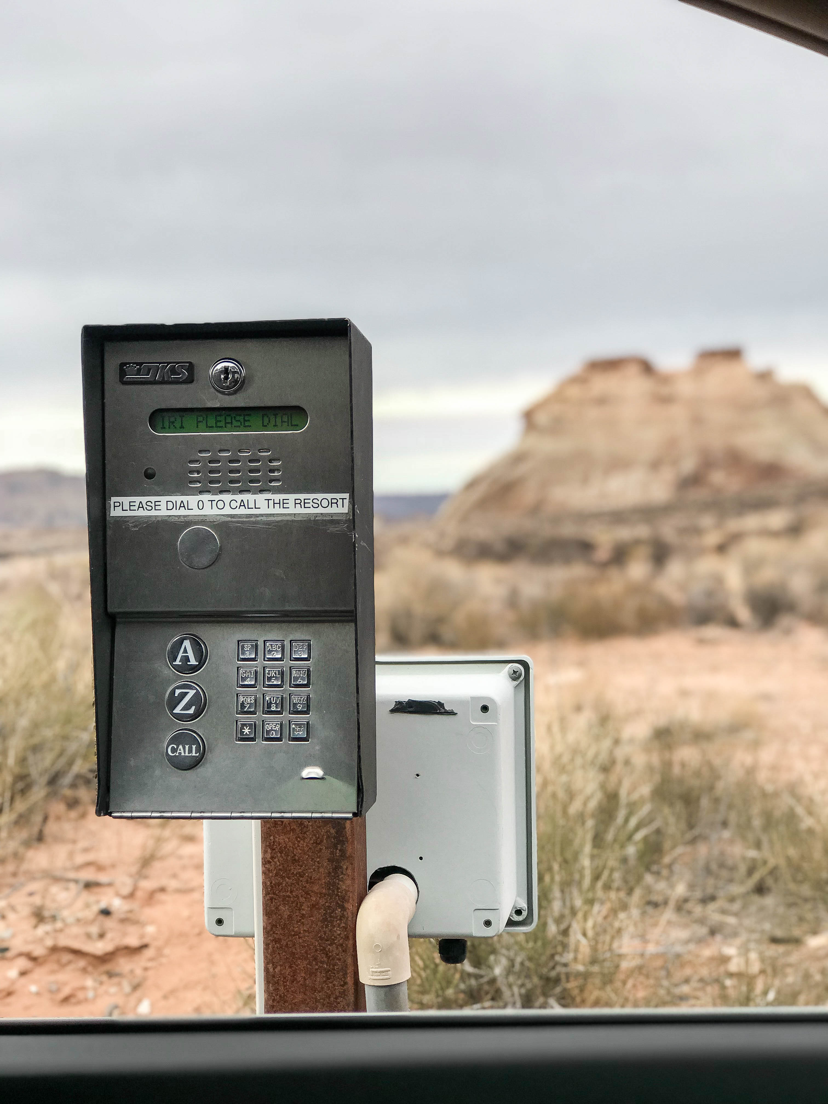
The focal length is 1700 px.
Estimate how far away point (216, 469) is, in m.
1.213
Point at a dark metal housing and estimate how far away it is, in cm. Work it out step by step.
Pixel: (250, 549)
Endpoints: (219, 324), (250, 814)
Span in the image = sqrt((250 - 219)^2 + (814 - 324)^2) = 491 px
Actual span ≈ 34.9 cm
Distance from the camera = focal length * actual span / span in the image = 1700 * 34.9 / 491 = 120.8 cm
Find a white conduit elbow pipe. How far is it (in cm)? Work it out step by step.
Pixel: (385, 943)
Endpoints: (382, 1011), (390, 874)
Span in the image = sqrt((390 - 382)^2 + (1011 - 874)^2) = 137 px
Actual span ≈ 10.4 cm
Distance from the camera = focal length * actual span / span in the image = 1700 * 10.4 / 137 = 129.1 cm
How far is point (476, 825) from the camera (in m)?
1.340
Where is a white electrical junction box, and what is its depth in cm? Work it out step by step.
Pixel: (430, 802)
Endpoints: (214, 934), (532, 722)
Span in the image = sqrt((532 - 214)^2 + (934 - 722)^2) = 382 px
Actual span ≈ 30.2 cm
Distance from the camera = focal length * actual span / span in the image = 1700 * 30.2 / 382 = 134.4 cm
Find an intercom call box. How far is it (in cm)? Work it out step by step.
Pixel: (233, 566)
Endpoints: (224, 328), (237, 814)
Span in the image = sqrt((237 - 224)^2 + (814 - 328)^2) = 486 px
Actual span ≈ 34.5 cm
Distance from the camera = focal length * actual span / span in the image = 1700 * 34.5 / 486 = 120.7 cm
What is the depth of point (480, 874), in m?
1.343
